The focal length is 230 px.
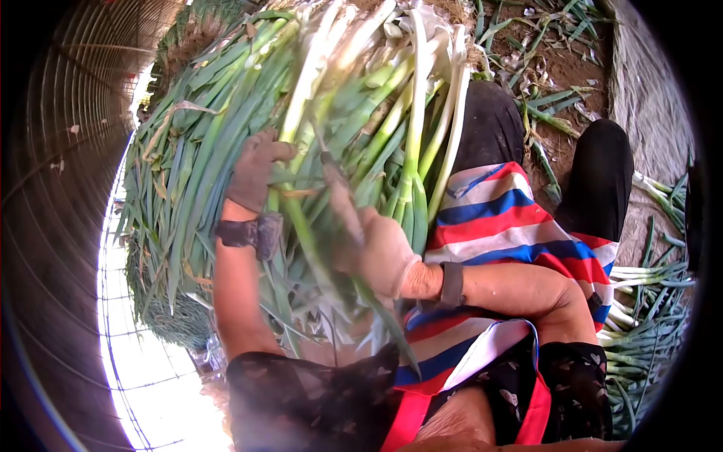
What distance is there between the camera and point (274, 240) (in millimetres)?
320

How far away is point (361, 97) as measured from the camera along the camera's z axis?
365mm

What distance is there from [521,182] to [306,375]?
41.0 centimetres

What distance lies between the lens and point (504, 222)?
0.30m

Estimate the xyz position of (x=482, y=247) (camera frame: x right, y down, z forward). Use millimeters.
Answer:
(199, 41, 308)

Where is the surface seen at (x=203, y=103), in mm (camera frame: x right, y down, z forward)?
(-286, -226, 337)

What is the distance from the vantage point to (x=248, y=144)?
0.948 ft

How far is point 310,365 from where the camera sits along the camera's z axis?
24.6 centimetres

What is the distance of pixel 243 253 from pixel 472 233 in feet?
1.13

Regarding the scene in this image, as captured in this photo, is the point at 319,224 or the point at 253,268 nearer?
the point at 253,268

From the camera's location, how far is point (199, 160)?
1.192 feet

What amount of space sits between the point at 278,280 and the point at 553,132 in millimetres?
912

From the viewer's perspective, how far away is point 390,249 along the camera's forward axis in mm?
250

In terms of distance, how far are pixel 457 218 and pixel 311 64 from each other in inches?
13.57

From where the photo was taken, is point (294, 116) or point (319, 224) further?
point (319, 224)

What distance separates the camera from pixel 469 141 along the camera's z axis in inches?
12.79

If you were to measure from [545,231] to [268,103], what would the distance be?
20.96 inches

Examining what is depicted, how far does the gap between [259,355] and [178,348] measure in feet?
10.84

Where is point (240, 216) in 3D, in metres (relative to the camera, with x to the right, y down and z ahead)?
(-0.152, -0.005, 0.290)

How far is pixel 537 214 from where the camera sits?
0.921 ft
